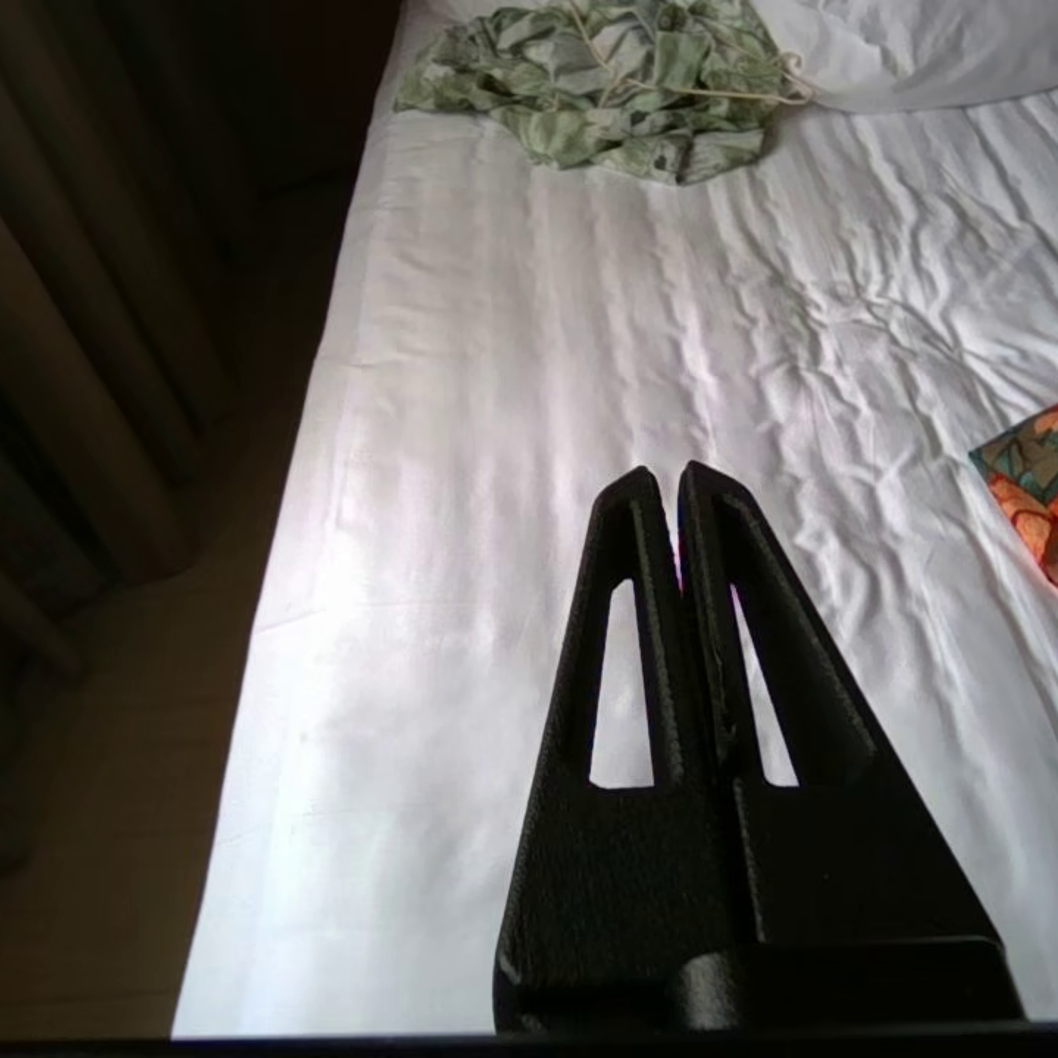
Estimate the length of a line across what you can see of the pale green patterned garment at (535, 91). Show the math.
Actual size ≈ 47.4 cm
Opposite edges: (398, 91), (786, 91)
Apparent size = 786 − 398 = 388 px
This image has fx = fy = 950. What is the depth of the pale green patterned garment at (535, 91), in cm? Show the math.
Depth = focal length × actual size / apparent size = 950 × 47.4 / 388 = 116.1 cm
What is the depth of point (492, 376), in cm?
85.6
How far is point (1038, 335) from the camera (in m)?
0.823
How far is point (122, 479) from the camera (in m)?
1.219
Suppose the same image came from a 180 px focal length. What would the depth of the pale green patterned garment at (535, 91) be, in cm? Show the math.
Depth = focal length × actual size / apparent size = 180 × 47.4 / 388 = 22.0 cm
